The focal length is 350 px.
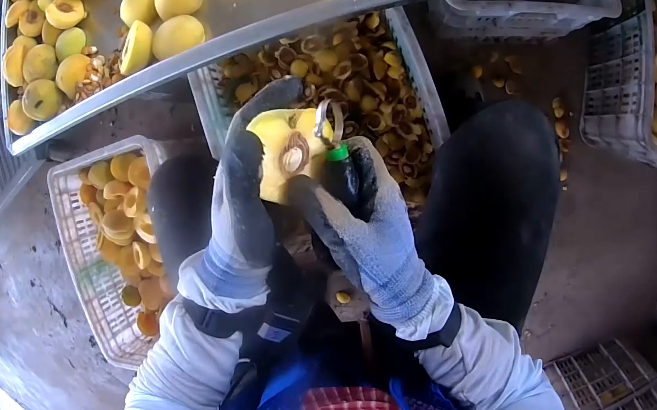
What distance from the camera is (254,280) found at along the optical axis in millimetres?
273

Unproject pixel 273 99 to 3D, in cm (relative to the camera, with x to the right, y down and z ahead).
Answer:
(-3.9, -7.6, 23.9)

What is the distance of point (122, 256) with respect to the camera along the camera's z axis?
0.686 metres

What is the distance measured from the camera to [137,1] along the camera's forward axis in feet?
1.090

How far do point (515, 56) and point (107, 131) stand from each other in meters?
1.126

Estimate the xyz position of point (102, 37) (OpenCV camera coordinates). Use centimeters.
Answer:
(-33.4, -24.5, 38.7)

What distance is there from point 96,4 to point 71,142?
0.678 meters

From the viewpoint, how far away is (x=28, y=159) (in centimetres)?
77.6

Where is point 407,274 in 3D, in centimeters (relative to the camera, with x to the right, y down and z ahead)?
(5.8, 5.2, 24.6)

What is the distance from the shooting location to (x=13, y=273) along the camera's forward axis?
1157mm

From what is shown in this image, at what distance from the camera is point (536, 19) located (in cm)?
48.4

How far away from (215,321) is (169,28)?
32.0cm

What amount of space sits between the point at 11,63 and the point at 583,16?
966mm

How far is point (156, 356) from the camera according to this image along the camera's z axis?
10.94 inches

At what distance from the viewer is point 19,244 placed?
1.108 m

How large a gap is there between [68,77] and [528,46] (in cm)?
91.0

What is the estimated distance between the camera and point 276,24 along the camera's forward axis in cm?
29.9
